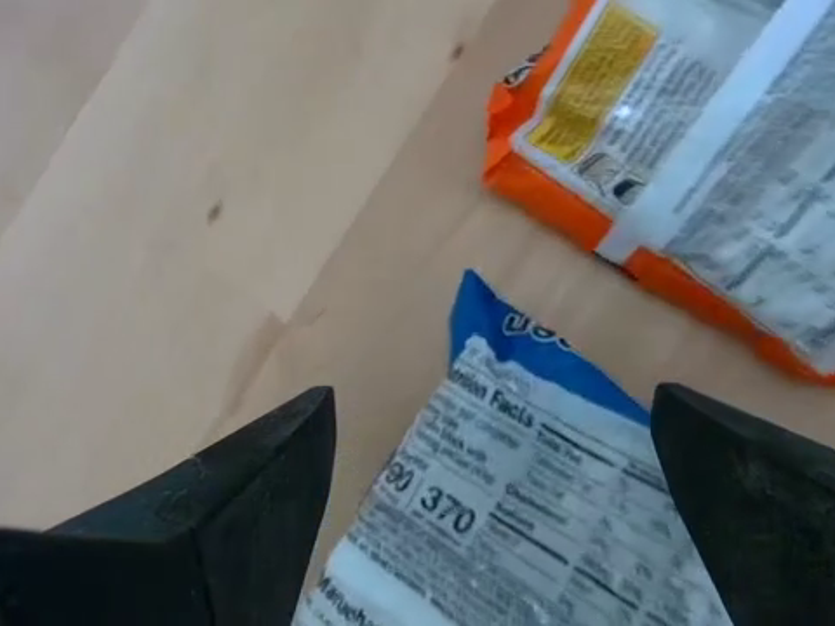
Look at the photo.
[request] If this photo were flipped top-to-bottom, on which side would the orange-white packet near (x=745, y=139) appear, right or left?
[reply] Right.
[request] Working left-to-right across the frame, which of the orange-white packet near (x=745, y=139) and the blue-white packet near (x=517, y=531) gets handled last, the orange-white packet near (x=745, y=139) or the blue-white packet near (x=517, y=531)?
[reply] The orange-white packet.
